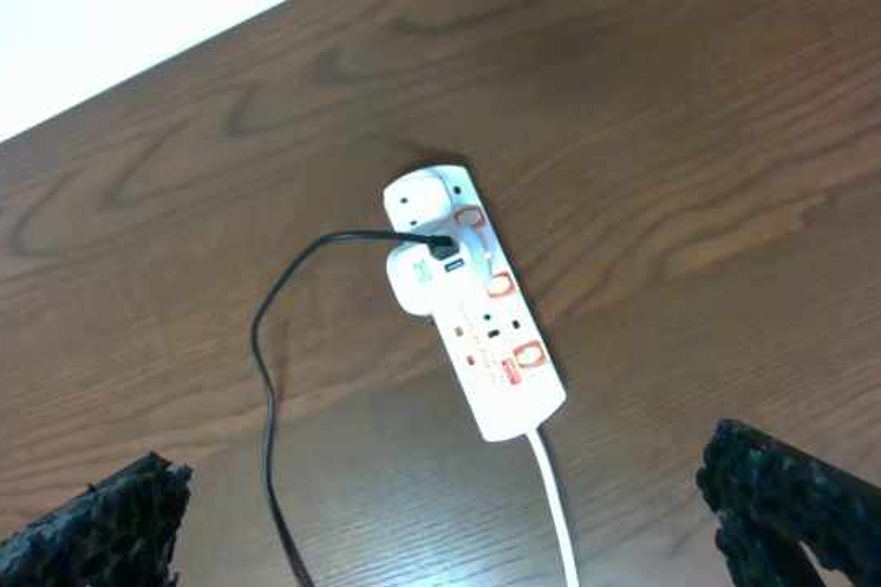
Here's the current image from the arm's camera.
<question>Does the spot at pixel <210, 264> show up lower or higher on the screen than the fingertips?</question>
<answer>higher</answer>
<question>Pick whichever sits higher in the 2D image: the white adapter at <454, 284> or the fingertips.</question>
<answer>the white adapter at <454, 284></answer>
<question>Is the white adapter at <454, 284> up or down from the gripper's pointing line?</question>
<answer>down</answer>
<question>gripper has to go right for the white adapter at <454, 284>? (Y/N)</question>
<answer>Y</answer>
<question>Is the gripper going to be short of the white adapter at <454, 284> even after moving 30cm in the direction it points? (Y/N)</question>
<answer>N</answer>
